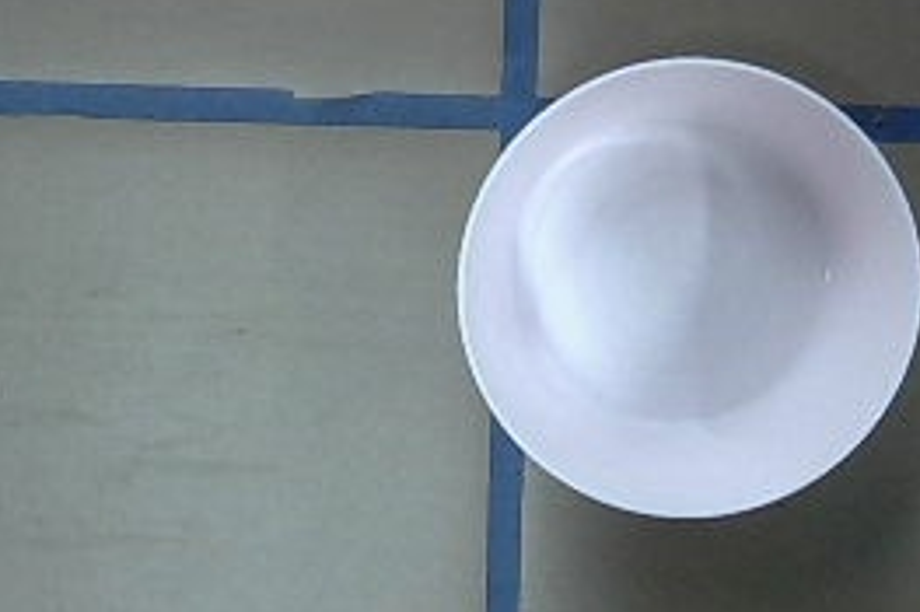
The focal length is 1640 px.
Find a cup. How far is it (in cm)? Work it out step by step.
Pixel: (687, 260)
Edge pixels: (690, 57), (690, 515)
Span in pixels = 515 - 57 = 458 px
True span ≈ 11.9 cm
Distance from the camera = focal length * true span / span in pixels = 1640 * 11.9 / 458 = 42.6 cm
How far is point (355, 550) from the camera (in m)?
0.481
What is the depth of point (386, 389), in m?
0.473
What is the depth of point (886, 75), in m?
0.452
